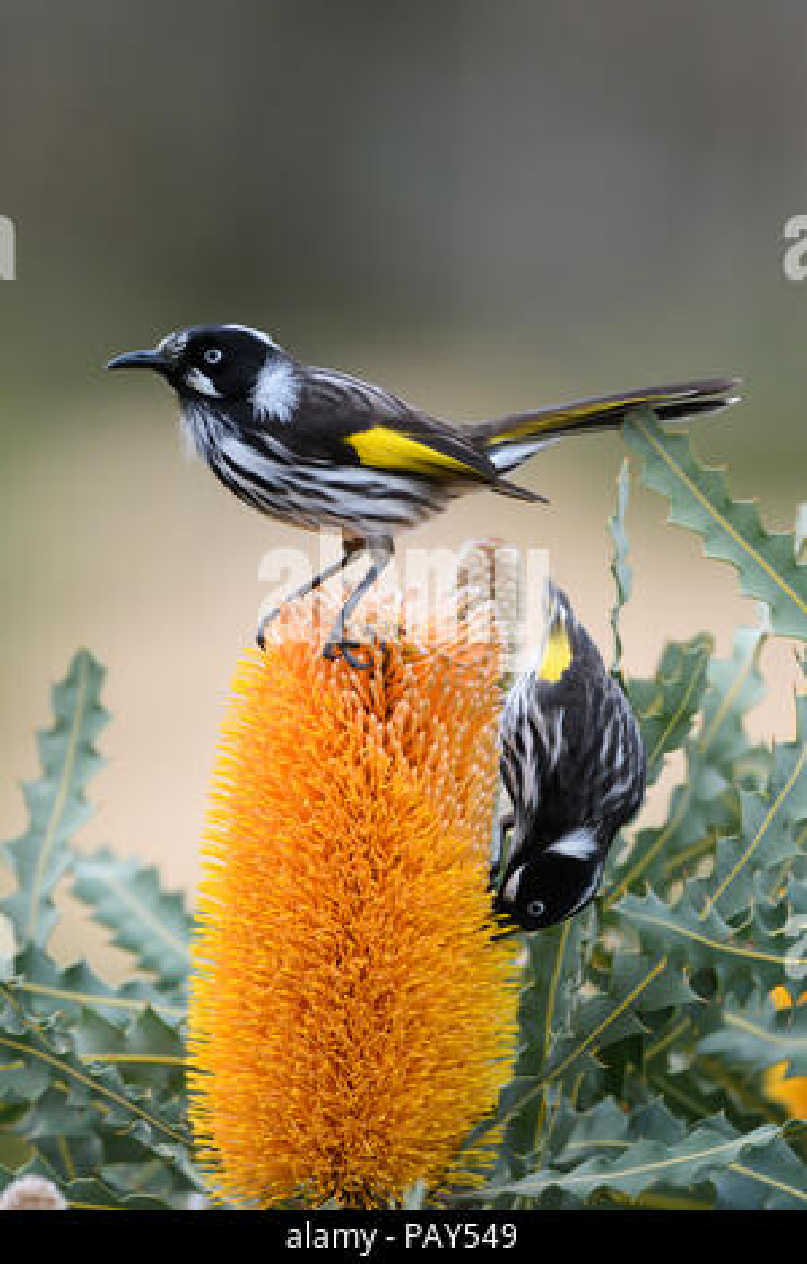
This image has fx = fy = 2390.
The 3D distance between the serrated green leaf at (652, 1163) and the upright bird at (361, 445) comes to 21.0 cm.
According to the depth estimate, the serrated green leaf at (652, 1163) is 64.3 cm from the camera.
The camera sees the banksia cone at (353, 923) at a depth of 65.5 cm.
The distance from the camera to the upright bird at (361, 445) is 65.3 cm.
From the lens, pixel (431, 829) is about 65.4 cm away.
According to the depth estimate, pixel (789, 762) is 68.4 cm from the camera.
